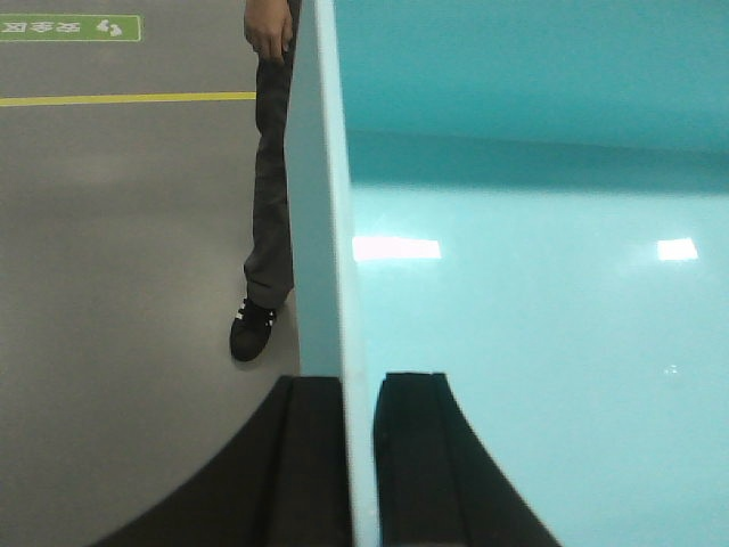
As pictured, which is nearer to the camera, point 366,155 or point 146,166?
point 366,155

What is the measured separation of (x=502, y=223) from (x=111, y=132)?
185.5 cm

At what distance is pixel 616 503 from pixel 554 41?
0.168m

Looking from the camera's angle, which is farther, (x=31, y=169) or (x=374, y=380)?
(x=31, y=169)

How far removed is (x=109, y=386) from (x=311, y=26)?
137.7cm

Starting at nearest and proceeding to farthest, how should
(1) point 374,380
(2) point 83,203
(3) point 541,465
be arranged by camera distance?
(3) point 541,465 < (1) point 374,380 < (2) point 83,203

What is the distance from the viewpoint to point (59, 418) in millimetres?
1289

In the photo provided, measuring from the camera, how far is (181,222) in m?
1.670

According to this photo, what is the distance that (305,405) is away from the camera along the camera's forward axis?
10.2cm

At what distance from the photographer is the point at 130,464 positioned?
1.242 m

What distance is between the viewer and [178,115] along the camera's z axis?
1.935m

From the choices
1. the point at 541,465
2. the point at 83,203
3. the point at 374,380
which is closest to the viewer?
the point at 541,465

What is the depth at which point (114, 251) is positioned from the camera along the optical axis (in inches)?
61.90

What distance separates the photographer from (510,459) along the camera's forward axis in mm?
184

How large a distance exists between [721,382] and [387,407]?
0.637 feet

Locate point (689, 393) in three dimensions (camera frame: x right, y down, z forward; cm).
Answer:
(14.3, 6.1, 23.9)

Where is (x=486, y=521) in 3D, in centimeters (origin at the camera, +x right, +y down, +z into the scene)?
(1.8, 3.6, 7.4)

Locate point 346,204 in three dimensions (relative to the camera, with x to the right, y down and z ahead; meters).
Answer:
(-0.001, -0.008, 0.102)

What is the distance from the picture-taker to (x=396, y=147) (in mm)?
219

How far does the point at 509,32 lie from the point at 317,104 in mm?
93

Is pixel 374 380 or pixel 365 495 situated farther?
pixel 374 380

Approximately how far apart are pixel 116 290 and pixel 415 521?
5.137ft

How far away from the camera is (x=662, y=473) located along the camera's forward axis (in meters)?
0.231
